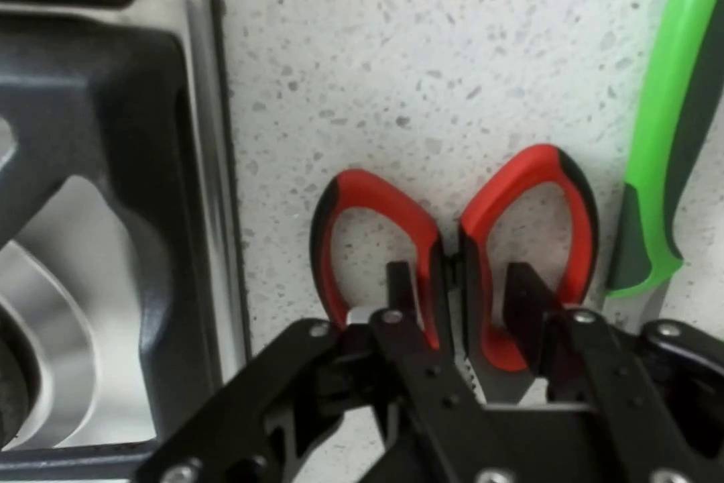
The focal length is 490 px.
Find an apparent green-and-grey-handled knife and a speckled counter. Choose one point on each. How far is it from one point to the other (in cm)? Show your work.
Apparent green-and-grey-handled knife: at (655, 168), depth ~ 14.3 cm
Speckled counter: at (364, 80), depth ~ 14.3 cm
Gap in the image plane ~ 8.8 cm
Depth gap = 14.3 - 14.3 = 0.0 cm
Total distance = sqrt(gap in the image plane**2 + depth gap**2) = sqrt(8.8**2 + 0.0**2) = 8.8 cm
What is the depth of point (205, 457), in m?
0.082
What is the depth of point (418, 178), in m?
0.156
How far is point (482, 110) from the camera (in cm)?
14.7
